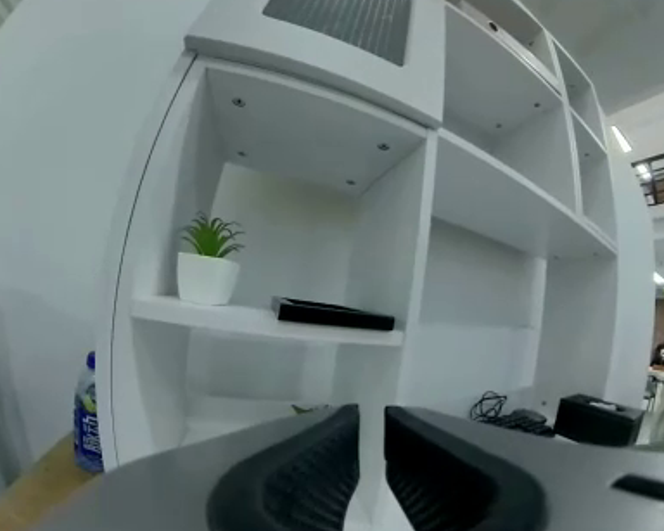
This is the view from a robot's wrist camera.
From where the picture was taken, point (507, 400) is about 601 millimeters away.
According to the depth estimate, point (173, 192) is 249 millimeters from the camera.
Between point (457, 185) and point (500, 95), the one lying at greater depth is point (500, 95).
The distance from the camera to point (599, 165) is 532 millimeters.
